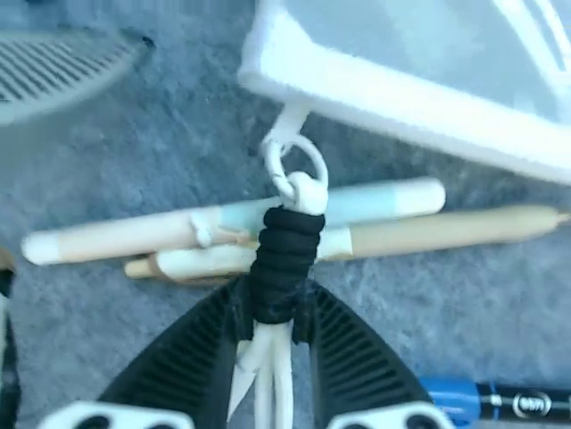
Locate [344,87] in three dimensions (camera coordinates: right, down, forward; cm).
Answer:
(1.1, -3.0, 9.3)

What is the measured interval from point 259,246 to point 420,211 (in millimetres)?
51

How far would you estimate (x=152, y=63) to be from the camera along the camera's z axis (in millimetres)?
133

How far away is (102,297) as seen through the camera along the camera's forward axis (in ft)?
0.46

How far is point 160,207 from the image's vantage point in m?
0.14

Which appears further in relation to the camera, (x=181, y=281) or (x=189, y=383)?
(x=181, y=281)

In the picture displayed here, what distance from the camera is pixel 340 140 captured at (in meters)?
0.13

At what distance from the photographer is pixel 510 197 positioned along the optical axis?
0.13 m

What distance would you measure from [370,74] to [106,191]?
0.314 feet

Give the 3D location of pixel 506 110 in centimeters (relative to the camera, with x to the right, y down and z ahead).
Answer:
(5.1, -2.5, 9.8)

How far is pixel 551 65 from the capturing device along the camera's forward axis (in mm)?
121

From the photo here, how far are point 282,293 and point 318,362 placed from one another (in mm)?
26

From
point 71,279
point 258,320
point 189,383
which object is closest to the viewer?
point 189,383

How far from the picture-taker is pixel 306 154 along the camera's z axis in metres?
0.13

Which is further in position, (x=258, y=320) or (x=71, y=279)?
(x=71, y=279)

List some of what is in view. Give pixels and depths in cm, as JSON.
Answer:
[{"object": "pouch", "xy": [401, 88], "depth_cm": 9.4}]

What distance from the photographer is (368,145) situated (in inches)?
5.09

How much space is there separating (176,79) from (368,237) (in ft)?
0.27
